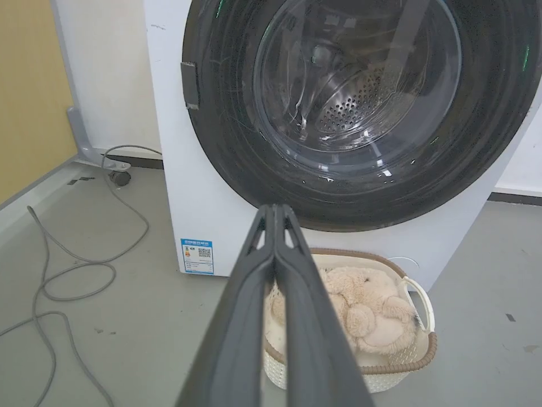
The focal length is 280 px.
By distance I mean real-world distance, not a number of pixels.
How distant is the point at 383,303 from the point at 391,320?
3.1cm

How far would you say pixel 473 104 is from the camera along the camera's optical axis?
39.4cm

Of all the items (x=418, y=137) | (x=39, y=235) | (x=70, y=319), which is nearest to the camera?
(x=418, y=137)

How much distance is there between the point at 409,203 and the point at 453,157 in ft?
0.337

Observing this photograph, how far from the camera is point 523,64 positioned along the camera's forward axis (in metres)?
0.337

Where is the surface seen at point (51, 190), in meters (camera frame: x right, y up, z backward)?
(-0.766, 0.044, -0.968)

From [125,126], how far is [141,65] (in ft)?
0.810

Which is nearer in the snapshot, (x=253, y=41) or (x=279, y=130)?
(x=253, y=41)

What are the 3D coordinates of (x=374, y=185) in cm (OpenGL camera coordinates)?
(18.3, 3.1, -48.4)

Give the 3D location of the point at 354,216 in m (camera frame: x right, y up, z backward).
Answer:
(0.152, -0.025, -0.503)

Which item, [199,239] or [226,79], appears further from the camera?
[199,239]

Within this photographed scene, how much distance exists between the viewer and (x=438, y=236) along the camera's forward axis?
1.850 feet

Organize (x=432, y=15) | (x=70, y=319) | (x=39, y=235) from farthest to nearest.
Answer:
(x=39, y=235) > (x=70, y=319) > (x=432, y=15)

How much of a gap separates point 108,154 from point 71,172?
0.142 metres

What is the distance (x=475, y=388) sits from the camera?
20.45 inches

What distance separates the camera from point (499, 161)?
458 millimetres

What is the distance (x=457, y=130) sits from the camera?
42.0 centimetres

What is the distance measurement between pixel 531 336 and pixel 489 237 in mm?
379

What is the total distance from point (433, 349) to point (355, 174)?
0.309m

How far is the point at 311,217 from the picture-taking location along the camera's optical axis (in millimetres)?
508

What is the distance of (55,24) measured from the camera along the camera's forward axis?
833 millimetres

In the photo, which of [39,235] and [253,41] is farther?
[39,235]

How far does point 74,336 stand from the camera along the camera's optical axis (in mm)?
567
